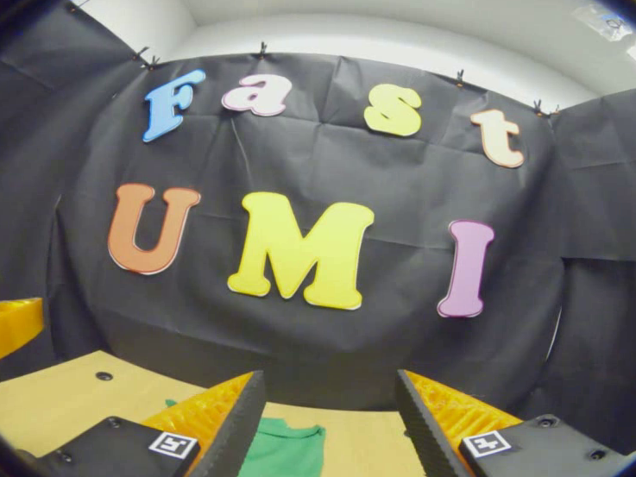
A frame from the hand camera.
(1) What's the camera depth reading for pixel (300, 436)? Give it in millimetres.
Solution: I'd say 485 millimetres.
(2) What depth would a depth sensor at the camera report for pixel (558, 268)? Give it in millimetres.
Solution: Approximately 710 millimetres.
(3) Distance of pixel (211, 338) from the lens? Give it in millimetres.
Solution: The depth is 658 millimetres.
